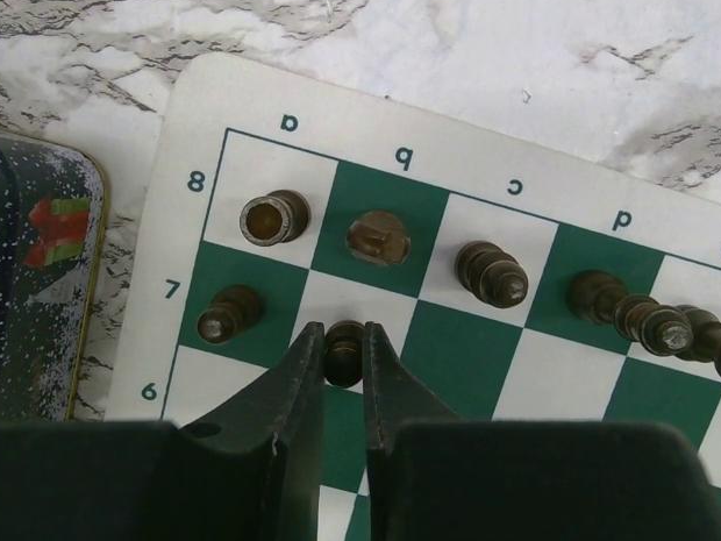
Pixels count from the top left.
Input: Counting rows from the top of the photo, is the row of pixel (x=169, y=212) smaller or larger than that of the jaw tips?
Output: smaller
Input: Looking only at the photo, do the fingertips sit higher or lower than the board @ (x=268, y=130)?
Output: lower
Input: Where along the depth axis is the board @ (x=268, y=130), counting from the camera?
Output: 16.0 cm
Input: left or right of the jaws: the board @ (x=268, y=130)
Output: left
